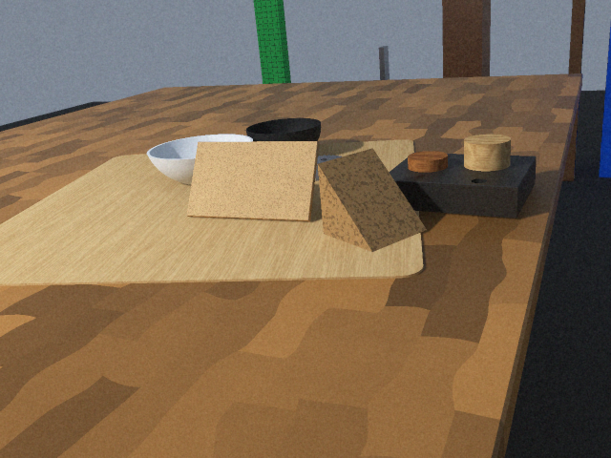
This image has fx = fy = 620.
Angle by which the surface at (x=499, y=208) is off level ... 90 degrees
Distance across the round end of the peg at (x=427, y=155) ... 3.9 cm
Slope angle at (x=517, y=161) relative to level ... 0 degrees
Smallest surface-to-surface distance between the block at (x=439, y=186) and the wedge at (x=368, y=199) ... 1.9 cm
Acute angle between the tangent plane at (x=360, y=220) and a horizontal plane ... 46 degrees
